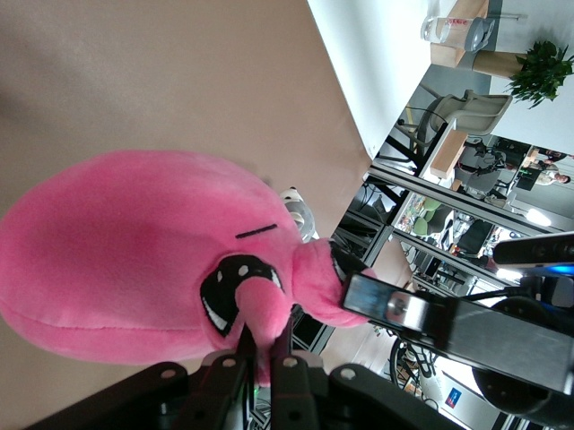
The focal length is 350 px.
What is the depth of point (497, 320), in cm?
20.0
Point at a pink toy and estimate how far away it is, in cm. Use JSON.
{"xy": [140, 257], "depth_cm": 18.4}
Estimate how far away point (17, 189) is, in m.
0.413
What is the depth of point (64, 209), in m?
0.186
